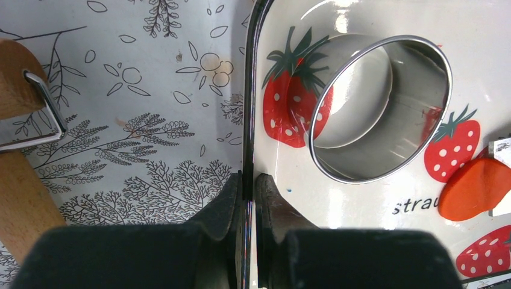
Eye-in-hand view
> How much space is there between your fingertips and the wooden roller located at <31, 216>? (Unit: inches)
The fingertips are 4.2 in from the wooden roller located at <31, 216>.
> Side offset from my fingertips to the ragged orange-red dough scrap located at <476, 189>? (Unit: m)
0.182 m to the right or so.
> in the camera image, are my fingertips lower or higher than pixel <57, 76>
The fingertips are lower in the camera image.
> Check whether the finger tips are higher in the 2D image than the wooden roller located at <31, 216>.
Yes.
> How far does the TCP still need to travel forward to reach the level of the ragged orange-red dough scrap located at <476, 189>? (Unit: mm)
Approx. 27 mm.
